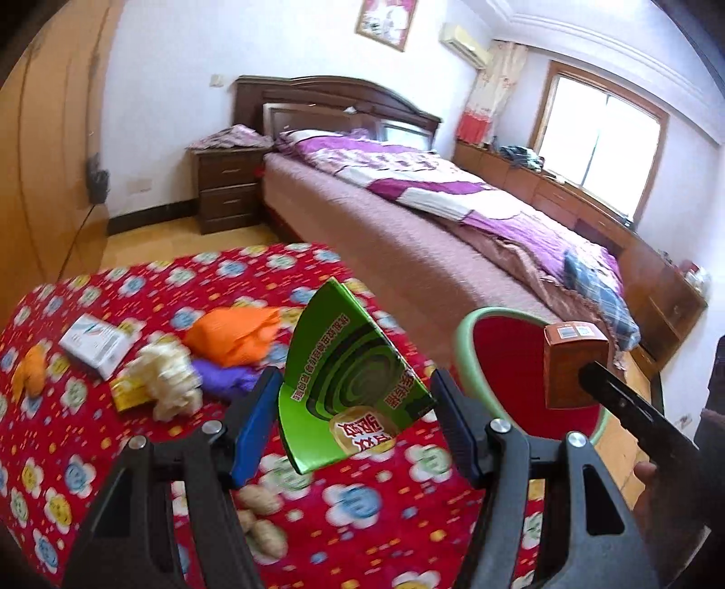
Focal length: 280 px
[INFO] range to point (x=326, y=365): 0.110 m
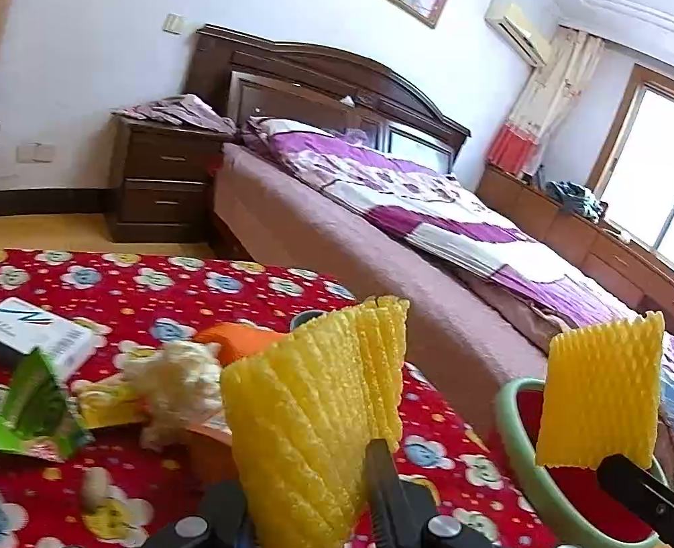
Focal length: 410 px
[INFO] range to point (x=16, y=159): 1.371 m
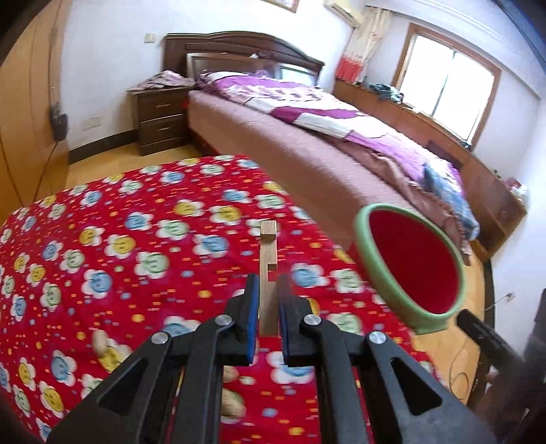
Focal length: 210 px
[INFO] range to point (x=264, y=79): 1.524 m
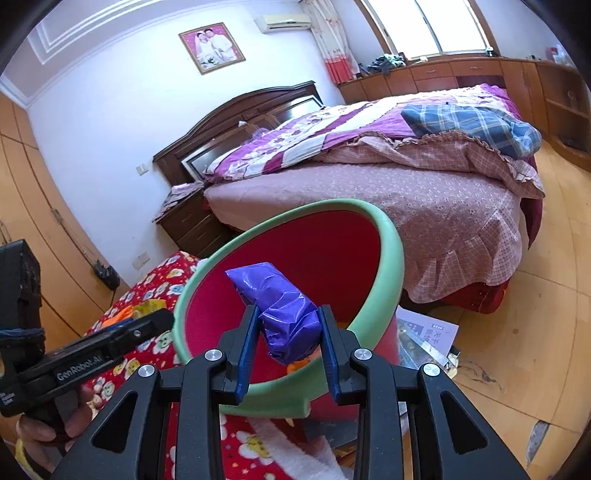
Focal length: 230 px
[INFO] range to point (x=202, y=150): 1.813 m
